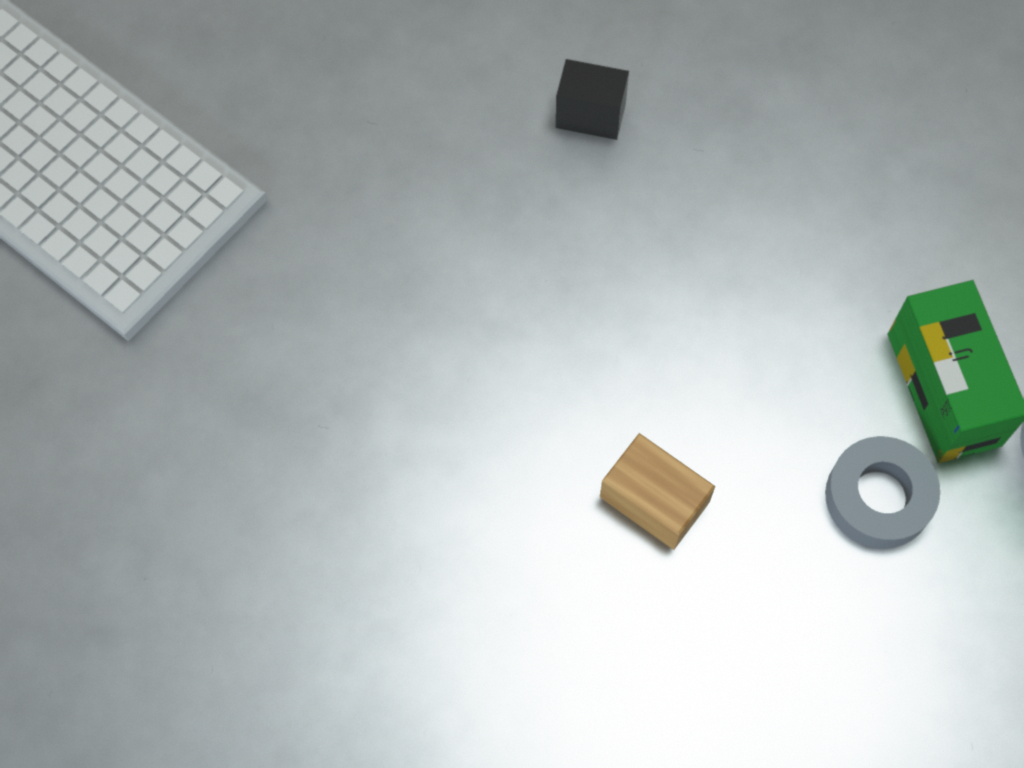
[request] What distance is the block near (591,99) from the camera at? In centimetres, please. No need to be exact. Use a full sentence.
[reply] The range from the camera to the block near (591,99) is 98 centimeters.
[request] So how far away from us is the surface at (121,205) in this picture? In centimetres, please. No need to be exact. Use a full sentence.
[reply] In camera coordinates, the surface at (121,205) has a depth of 98 centimeters.
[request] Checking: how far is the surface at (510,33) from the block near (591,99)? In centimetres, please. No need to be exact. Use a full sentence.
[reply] The segment joining the surface at (510,33) and the block near (591,99) has a length of 10 centimeters.
